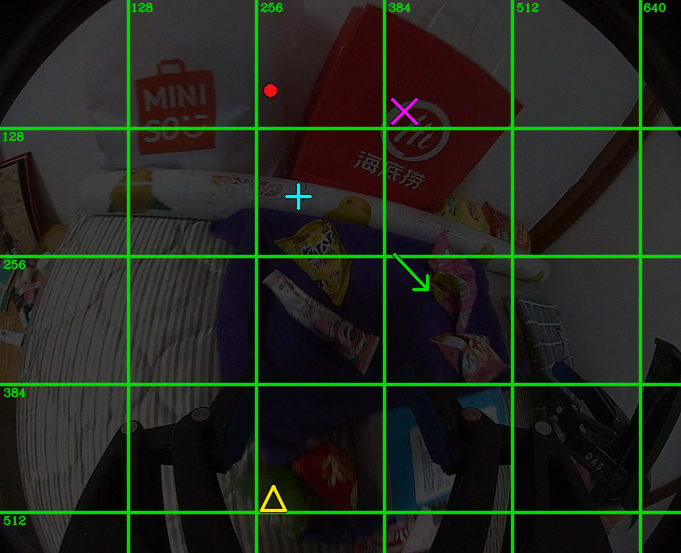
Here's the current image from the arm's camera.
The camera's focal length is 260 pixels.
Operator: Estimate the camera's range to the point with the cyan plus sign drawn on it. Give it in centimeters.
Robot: roughly 25.8cm
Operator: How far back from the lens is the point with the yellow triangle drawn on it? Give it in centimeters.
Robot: roughly 12.6cm
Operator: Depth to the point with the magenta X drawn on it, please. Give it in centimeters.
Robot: roughly 22.3cm
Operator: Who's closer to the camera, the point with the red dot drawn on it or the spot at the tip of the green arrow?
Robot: the point with the red dot drawn on it
